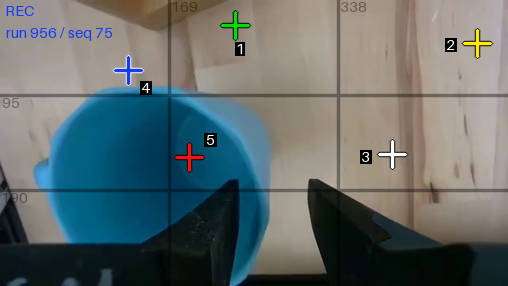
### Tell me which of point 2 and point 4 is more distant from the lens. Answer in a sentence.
In terms of distance to the camera, between point 2 and point 4 the larger belongs to point 4.

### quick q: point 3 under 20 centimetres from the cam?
yes

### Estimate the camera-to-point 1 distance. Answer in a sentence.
The estimated depth of point 1 from the camera is 16.8 centimetres.

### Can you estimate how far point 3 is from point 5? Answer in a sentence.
The direct distance between point 5 and point 3 works out to 13.8 centimetres.

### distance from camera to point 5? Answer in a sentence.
In camera coordinates, point 5 has a depth of 18.5 centimetres.

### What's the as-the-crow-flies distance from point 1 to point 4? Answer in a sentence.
A straight line from point 1 to point 4 would be 8.6 centimetres long.

